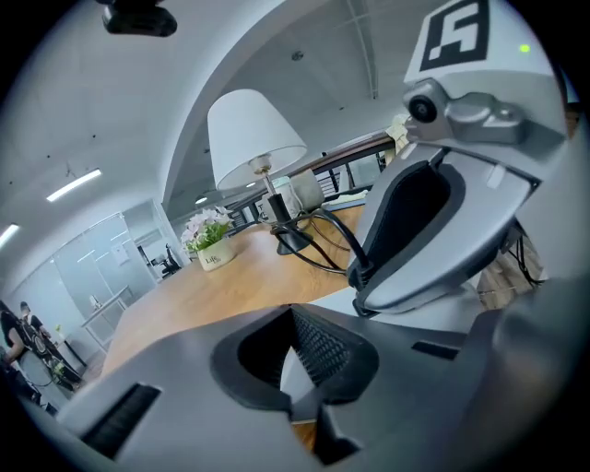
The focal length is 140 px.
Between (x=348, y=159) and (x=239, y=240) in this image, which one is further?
(x=239, y=240)

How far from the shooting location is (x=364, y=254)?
0.255 ft

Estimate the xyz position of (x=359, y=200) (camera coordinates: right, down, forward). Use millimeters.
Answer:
(238, -133, 478)

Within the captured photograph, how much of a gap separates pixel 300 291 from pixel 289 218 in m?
0.186

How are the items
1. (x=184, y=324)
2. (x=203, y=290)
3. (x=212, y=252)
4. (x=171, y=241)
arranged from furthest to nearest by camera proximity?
1. (x=171, y=241)
2. (x=212, y=252)
3. (x=203, y=290)
4. (x=184, y=324)

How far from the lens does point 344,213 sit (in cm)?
43.5

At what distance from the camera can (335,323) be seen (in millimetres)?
71

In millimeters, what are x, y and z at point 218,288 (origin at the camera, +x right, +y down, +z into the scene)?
(-176, 120, 290)

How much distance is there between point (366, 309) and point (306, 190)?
22.63 inches

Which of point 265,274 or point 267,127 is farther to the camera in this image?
point 265,274

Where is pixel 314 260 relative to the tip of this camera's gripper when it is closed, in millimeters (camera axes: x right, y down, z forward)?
(29, -10, 140)

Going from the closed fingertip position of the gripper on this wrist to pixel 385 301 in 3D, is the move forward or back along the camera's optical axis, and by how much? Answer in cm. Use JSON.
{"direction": "back", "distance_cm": 5.4}

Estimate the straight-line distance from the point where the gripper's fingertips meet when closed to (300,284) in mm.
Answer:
95

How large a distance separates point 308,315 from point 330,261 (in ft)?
0.479

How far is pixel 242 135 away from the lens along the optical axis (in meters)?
0.193

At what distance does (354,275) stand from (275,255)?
272mm

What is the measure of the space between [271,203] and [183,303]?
1.099 ft

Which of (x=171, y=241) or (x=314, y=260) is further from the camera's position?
(x=171, y=241)

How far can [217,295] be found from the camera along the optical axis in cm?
26.1

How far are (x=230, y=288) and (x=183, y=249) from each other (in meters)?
0.230

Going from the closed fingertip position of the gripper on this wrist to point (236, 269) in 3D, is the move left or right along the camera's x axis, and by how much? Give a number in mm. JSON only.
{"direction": "left", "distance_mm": 164}

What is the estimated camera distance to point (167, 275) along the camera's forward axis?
11.934ft

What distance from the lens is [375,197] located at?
0.088 m

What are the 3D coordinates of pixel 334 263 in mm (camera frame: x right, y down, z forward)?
(64, 43, 218)

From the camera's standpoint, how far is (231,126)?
0.193m

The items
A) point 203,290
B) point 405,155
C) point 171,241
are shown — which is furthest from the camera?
point 171,241

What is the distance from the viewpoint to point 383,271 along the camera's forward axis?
0.062 m
